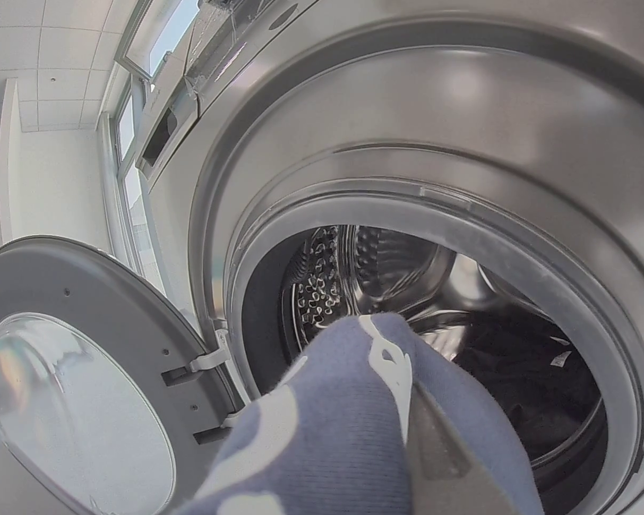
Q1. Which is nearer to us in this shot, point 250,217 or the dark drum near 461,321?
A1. point 250,217

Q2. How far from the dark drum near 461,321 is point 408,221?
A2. around 36.4 cm

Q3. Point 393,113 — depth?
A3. around 10.8 cm

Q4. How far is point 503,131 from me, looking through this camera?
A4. around 8.0 cm

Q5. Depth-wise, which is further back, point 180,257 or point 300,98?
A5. point 180,257

